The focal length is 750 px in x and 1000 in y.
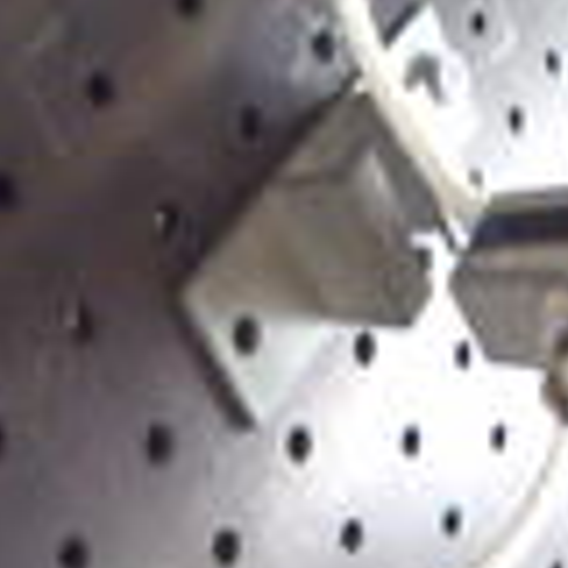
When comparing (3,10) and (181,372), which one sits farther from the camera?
(181,372)

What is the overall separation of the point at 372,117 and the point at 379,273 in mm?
30

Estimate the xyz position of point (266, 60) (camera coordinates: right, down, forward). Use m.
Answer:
(-0.004, -0.037, 0.161)

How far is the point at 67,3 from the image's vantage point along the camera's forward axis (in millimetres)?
136

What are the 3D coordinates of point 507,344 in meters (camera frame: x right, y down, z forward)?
(0.039, 0.008, 0.128)

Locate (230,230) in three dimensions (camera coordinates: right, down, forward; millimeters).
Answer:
(-11, -8, 155)

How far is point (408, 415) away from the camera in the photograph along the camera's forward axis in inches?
7.35

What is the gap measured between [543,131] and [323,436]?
103mm

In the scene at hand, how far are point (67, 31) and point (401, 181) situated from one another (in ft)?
0.247

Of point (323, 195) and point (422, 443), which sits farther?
point (422, 443)

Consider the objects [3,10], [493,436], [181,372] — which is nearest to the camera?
[3,10]

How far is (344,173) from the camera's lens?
0.456 ft

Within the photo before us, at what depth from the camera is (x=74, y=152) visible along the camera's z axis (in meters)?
0.138

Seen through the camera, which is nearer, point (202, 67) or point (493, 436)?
point (202, 67)

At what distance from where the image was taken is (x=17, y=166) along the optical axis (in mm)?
132

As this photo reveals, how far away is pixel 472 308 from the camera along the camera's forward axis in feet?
0.429

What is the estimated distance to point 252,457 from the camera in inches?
6.35

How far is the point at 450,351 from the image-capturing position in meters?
0.195

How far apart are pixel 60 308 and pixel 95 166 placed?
22mm

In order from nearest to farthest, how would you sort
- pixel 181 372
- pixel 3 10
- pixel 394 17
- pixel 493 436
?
pixel 3 10
pixel 181 372
pixel 394 17
pixel 493 436

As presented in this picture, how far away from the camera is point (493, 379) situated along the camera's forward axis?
8.06 inches

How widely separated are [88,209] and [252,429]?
5.0cm

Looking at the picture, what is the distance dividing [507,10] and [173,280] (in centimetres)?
11.9
